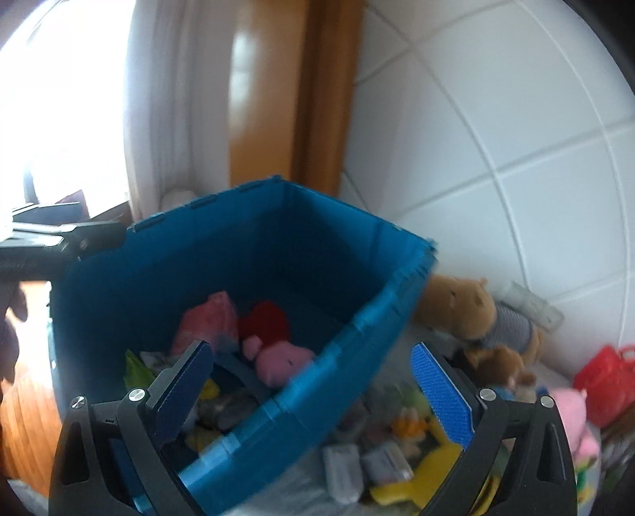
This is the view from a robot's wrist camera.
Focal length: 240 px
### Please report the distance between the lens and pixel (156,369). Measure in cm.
39.4 centimetres

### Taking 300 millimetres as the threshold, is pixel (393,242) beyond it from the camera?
yes

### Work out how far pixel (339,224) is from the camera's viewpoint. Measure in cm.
51.2 centimetres

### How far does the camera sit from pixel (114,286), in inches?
13.2 inches

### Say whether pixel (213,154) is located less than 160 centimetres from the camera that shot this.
yes

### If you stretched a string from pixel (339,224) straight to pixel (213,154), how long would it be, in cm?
94.8 centimetres

